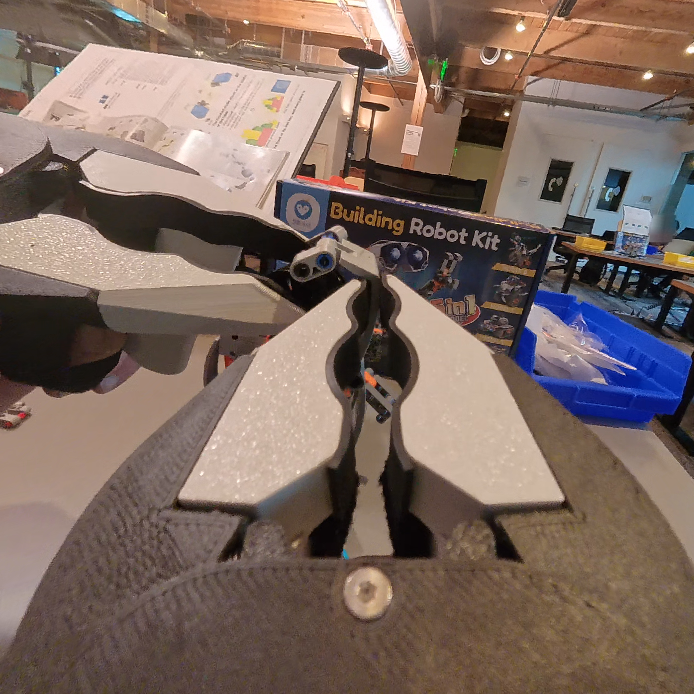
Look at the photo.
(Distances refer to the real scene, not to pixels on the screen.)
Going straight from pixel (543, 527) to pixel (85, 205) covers 17.6 centimeters.
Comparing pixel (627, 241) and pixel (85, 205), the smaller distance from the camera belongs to pixel (85, 205).
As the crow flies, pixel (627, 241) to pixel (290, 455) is 503.8 centimeters.
